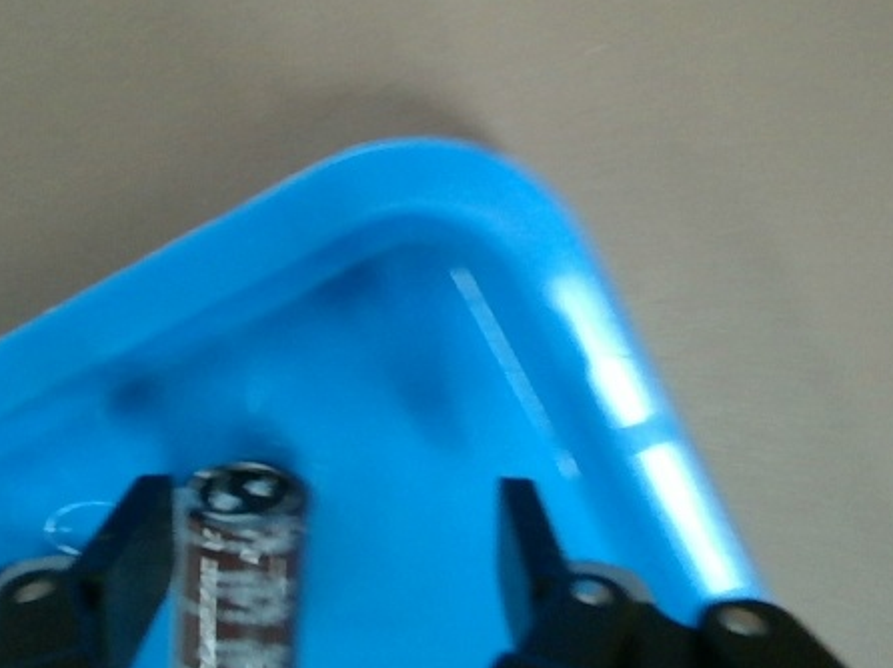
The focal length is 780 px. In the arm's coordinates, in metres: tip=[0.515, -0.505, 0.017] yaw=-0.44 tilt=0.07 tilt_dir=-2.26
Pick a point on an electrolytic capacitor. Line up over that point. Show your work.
Electrolytic capacitor: at (239, 585)
Going straight down, the gripper lands at: (337, 513)
Gap right in the picture ≈ -0.018 m
Gap up in the picture ≈ -0.002 m
Picture right, in the arm's axes = (cos(yaw), sin(yaw)) = (cos(-0.44), sin(-0.44)) = (0.905, -0.426)
Picture up, in the arm's axes = (-sin(yaw), cos(yaw)) = (0.426, 0.905)
Move = gap right × picture right + gap up × picture up = -0.018 × (0.905, -0.426) + (-0.002) × (0.426, 0.905) = (-0.017, 0.006) m
Target = tip + move = (0.515, -0.505) + (-0.017, 0.006) = (0.498, -0.499) m
Length of the move = √((-0.017)² + 0.006²) = 0.018 m
Lined up before moving (within 0.02 m)? 0.018 < 0.02, so yes
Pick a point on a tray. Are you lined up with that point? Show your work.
Tray: at (397, 185)
Going straight down, the gripper lands at: (337, 513)
Gap right in the picture ≈ 0.014 m
Gap up in the picture ≈ 0.076 m
Picture right, in the arm's axes = (cos(yaw), sin(yaw)) = (cos(-0.44), sin(-0.44)) = (0.905, -0.426)
Picture up, in the arm's axes = (-sin(yaw), cos(yaw)) = (0.426, 0.905)
Move = gap right × picture right + gap up × picture up = 0.014 × (0.905, -0.426) + 0.076 × (0.426, 0.905) = (0.045, 0.063) m
Target = tip + move = (0.515, -0.505) + (0.045, 0.063) = (0.560, -0.442) m
Length of the move = √(0.045² + 0.063²) = 0.077 m
Lined up (within 0.02 m)? 0.077 ≥ 0.02, so no
